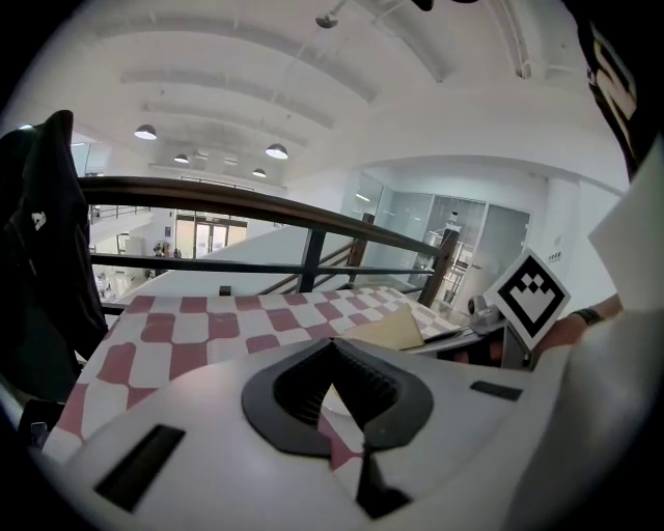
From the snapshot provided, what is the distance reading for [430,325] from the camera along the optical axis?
47.3cm

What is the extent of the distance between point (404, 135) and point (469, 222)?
2221 millimetres

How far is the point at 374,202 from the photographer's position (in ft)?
12.557

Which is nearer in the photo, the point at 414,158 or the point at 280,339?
the point at 280,339

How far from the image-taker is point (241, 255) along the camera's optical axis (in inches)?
68.47

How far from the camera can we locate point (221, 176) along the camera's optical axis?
15.234ft

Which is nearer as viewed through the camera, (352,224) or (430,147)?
(352,224)

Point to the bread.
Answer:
(393, 330)

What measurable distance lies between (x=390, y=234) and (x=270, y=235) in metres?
1.598

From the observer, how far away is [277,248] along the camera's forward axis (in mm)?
1978

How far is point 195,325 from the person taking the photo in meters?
0.241

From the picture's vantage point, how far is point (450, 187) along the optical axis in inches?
102.42

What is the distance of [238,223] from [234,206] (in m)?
7.036

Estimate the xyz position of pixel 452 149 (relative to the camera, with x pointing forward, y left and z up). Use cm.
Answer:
(131.3, -141.6, 133.6)

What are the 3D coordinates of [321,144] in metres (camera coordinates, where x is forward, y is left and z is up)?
(3.770, 0.297, 3.350)

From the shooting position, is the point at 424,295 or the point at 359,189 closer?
the point at 424,295

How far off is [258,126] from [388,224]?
474.4 cm

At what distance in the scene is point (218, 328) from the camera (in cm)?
26.0
